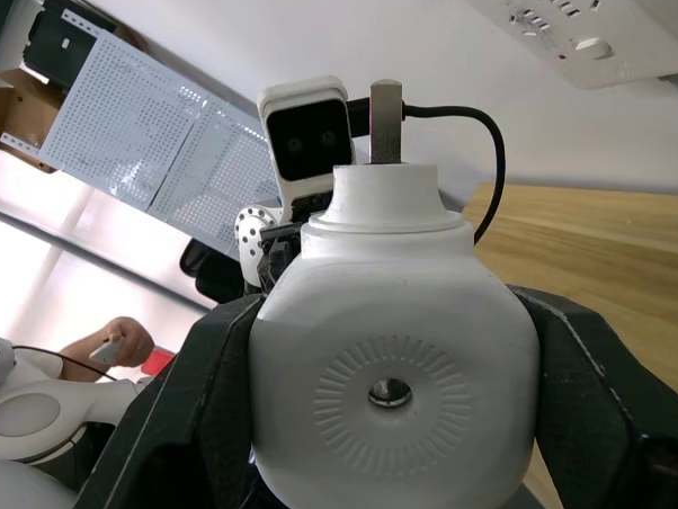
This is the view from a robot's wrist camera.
Q: Depth of the surface at (x=662, y=284) from the viewer?
A. 35.7 centimetres
B. 19.0 centimetres
A: A
Q: In this photo, does the surface at (x=663, y=294) lie less than 61 centimetres from the point the shot was taken from?
A. Yes
B. No
A: A
Q: Depth estimate for the surface at (x=383, y=507), please.
A. 8.5 centimetres
B. 4.4 centimetres
A: A
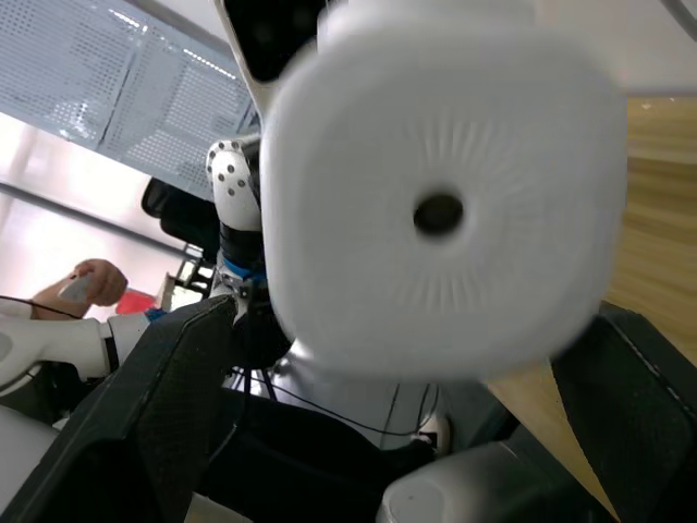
Q: Depth of the surface at (x=113, y=323) from the viewer?
A. 35.7 centimetres
B. 50.9 centimetres
A: A
Q: In this photo, does the surface at (x=88, y=265) lie less than 59 centimetres from the point the shot was taken from?
A. No
B. Yes
A: A
Q: Depth estimate for the surface at (x=653, y=389), please.
A. 3.1 centimetres
B. 13.1 centimetres
C. 1.5 centimetres
D. 6.4 centimetres
A: D
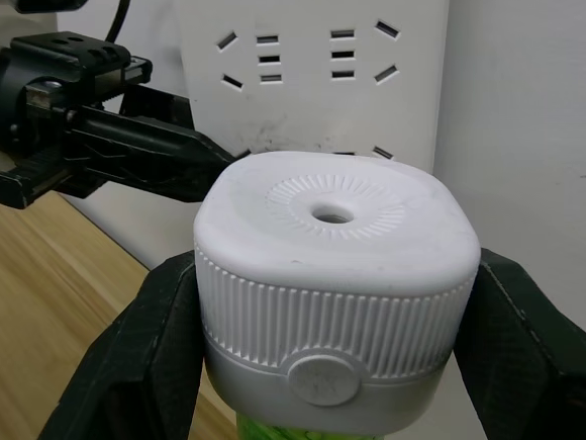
Q: Depth of the surface at (x=222, y=327) from the viewer?
A. 10.4 centimetres
B. 7.4 centimetres
C. 14.5 centimetres
A: B
Q: In this photo, does the surface at (x=223, y=303) lie less than 14 centimetres from the point the shot was taken from?
A. No
B. Yes
A: B
Q: Depth estimate for the surface at (x=200, y=170), please.
A. 7.9 centimetres
B. 4.3 centimetres
C. 14.6 centimetres
A: C
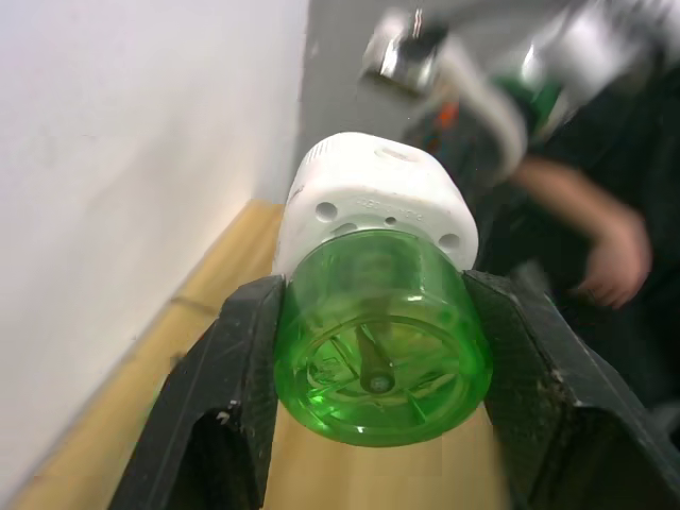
Q: Depth of the surface at (x=248, y=211) from the viewer?
A. 81.6 centimetres
B. 53.8 centimetres
C. 124.0 centimetres
D. 188.3 centimetres
A: B
Q: In this photo, does the surface at (x=327, y=414) lie less than 20 centimetres from the point the shot was taken from?
A. No
B. Yes
A: B
Q: Depth estimate for the surface at (x=160, y=356), please.
A. 18.0 centimetres
B. 9.5 centimetres
C. 34.0 centimetres
A: C
